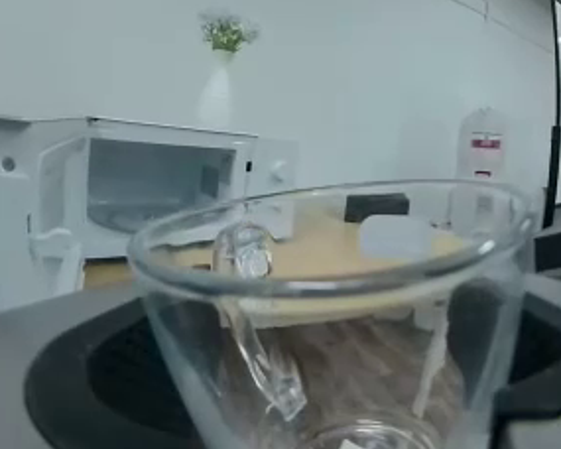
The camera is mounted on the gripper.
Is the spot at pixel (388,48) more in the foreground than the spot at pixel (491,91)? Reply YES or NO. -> YES
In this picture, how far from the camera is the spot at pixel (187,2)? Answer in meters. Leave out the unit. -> 1.16
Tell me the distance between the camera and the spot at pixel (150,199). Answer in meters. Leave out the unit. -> 0.79
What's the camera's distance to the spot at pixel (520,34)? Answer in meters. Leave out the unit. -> 1.75
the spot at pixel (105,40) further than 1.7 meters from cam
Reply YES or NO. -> NO
